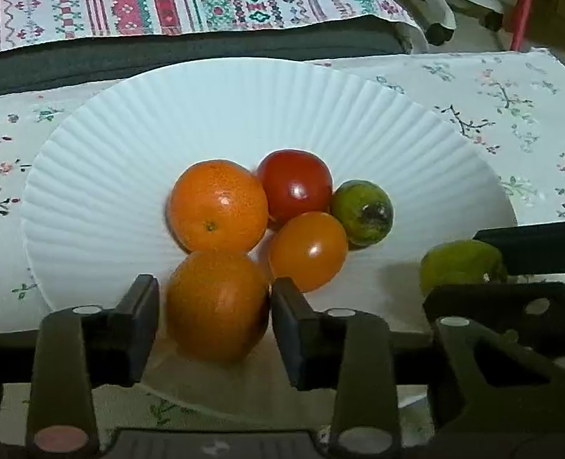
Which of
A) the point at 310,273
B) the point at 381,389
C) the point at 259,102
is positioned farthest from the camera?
the point at 259,102

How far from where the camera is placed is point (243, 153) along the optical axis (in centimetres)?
26.8

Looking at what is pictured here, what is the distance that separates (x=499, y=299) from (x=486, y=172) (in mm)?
111

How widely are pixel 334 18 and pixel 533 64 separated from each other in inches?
9.38

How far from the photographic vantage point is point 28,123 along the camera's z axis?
262mm

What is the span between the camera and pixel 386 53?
42.1 cm

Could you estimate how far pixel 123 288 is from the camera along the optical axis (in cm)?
18.6

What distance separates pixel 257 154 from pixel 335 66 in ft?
0.472

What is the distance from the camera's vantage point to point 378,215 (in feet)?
0.718

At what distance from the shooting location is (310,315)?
12.2 centimetres

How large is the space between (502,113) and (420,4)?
116.2 cm

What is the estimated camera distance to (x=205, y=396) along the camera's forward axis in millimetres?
145

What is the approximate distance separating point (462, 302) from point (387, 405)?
3.62 inches

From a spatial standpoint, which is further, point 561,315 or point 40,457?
point 561,315

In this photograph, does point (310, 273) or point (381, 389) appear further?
point (310, 273)

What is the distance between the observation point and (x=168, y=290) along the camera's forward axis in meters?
0.150

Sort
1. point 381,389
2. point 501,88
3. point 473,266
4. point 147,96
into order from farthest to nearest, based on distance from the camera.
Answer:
point 501,88, point 147,96, point 473,266, point 381,389

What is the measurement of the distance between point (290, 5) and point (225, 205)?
0.224 m

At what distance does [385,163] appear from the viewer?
0.263 metres

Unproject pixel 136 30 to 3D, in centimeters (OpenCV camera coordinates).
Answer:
(-9.3, -12.8, 30.7)

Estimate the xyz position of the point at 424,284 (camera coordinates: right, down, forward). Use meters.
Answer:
(0.051, 0.020, 0.181)

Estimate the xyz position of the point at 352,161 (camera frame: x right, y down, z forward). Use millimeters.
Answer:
(37, -35, 267)
